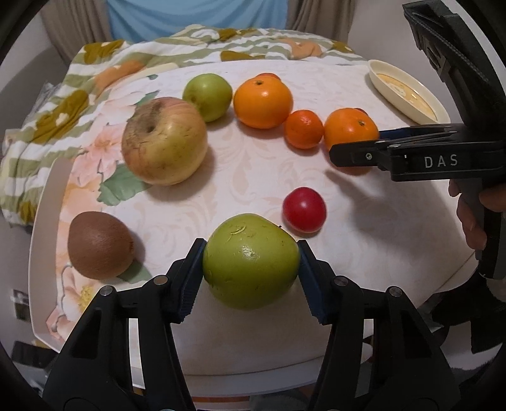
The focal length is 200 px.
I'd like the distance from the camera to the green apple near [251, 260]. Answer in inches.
3.4 in
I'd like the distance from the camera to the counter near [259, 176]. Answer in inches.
6.5 in
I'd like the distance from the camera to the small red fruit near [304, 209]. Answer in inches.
5.0 in
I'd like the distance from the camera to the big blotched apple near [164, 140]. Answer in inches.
4.5 in
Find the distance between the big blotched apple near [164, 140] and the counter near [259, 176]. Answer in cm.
8.4 cm
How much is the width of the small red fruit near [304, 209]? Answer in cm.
3.4 cm
